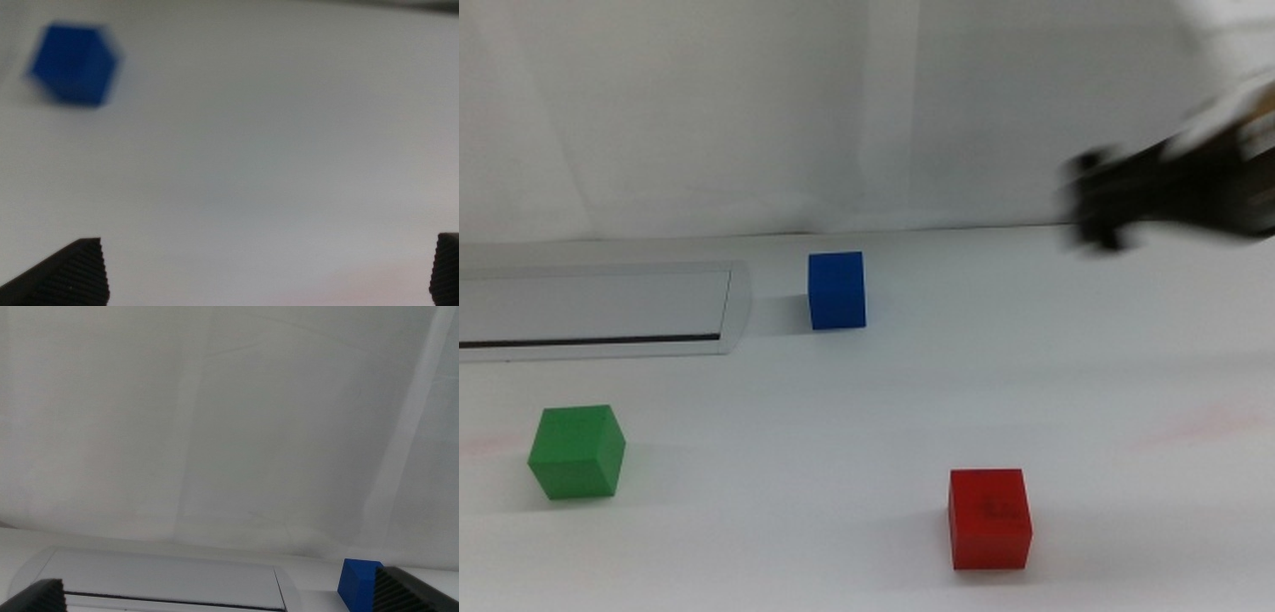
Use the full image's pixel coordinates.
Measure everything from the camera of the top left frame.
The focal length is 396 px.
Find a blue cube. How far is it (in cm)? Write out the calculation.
Position in the image: (72, 64)
Endpoints: (62, 102), (86, 26)
Span in pixels = sqrt((86 - 62)^2 + (102 - 26)^2) = 80 px
True span ≈ 7.3 cm
Distance from the camera = focal length * true span / span in pixels = 396 * 7.3 / 80 = 36.1 cm
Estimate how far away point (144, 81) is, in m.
0.379
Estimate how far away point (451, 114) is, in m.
0.359
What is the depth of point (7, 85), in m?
0.383
